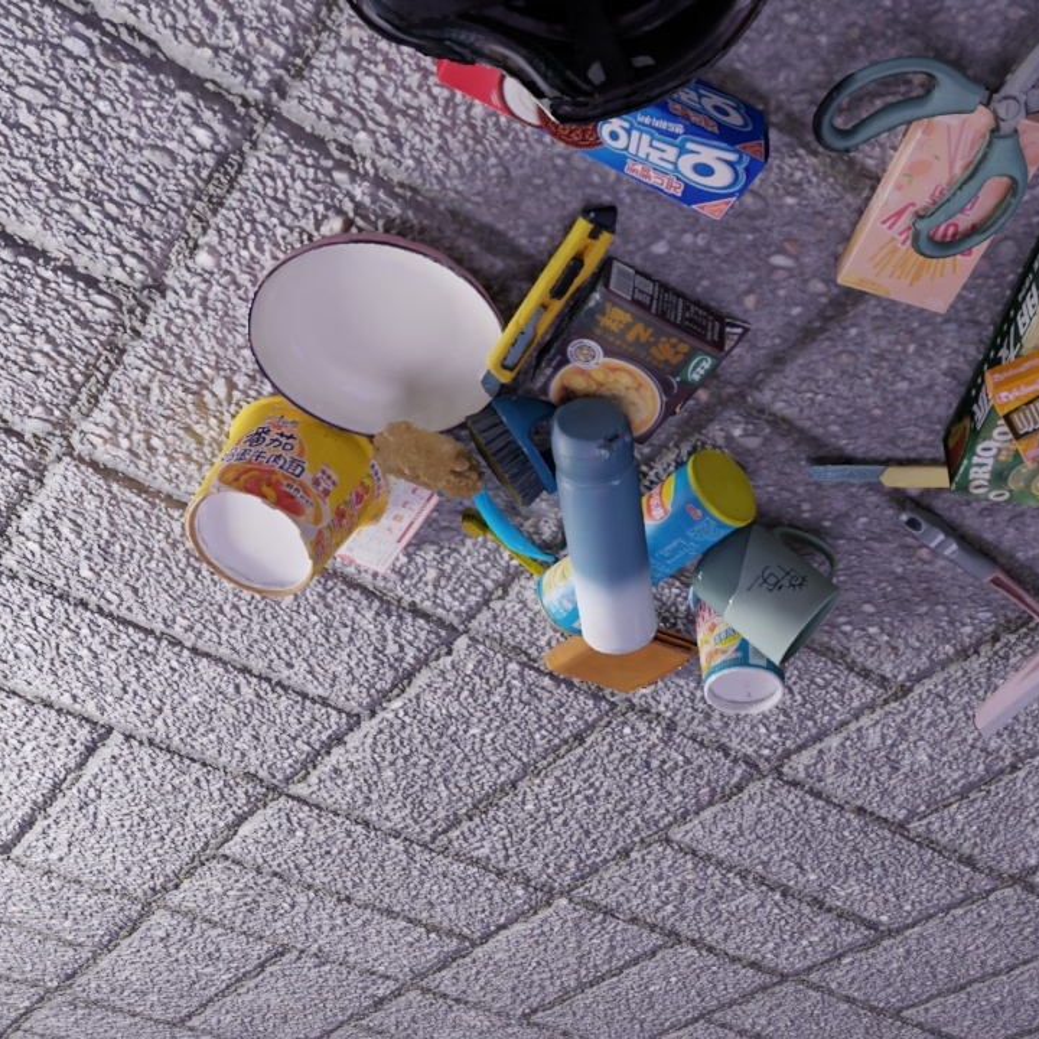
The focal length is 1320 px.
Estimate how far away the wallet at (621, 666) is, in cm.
126.3
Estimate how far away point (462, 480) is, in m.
1.054
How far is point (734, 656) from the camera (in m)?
1.142
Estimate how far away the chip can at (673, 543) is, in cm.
112.8
